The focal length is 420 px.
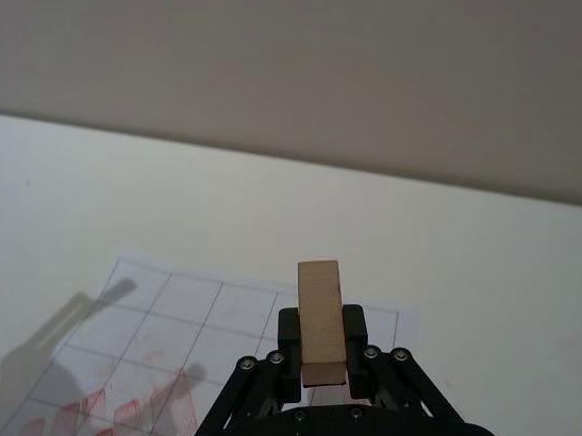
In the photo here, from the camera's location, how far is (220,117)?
400 mm

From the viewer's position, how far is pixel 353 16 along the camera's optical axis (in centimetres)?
30.1

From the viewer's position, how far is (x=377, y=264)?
0.990 ft

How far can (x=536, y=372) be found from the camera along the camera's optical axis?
24.5 centimetres

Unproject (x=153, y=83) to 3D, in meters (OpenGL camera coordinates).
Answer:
(-0.131, 0.129, -0.404)

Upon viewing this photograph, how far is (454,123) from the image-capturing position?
1.061 feet

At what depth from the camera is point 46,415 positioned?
0.26 metres

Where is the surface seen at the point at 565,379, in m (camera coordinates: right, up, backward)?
(0.164, -0.096, -0.241)

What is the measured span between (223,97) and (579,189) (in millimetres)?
312

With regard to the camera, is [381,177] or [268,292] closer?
[268,292]

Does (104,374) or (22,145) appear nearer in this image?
(104,374)

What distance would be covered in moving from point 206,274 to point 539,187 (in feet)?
0.90

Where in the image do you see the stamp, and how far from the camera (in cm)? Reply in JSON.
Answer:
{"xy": [321, 312], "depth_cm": 16.4}

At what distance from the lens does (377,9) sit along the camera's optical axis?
293mm

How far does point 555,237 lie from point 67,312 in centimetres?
36.0

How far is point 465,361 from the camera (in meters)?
0.25

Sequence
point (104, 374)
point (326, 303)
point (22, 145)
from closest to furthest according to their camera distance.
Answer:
point (326, 303), point (104, 374), point (22, 145)

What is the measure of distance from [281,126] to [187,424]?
9.89 inches
